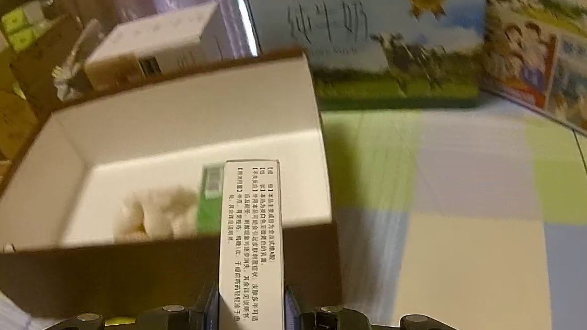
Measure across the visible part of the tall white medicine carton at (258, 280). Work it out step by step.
Physical span ~ 2.3 cm
Endpoints: (218, 280), (283, 280)
Span in pixels = 283 - 218 = 65 px
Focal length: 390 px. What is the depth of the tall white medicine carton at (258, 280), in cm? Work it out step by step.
Distance from the camera = focal length * physical span / span in pixels = 390 * 2.3 / 65 = 13.8 cm
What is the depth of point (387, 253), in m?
0.340
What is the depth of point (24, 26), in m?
1.132
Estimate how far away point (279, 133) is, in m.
0.481
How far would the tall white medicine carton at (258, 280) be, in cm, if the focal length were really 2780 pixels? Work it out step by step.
Distance from the camera = focal length * physical span / span in pixels = 2780 * 2.3 / 65 = 98.4 cm
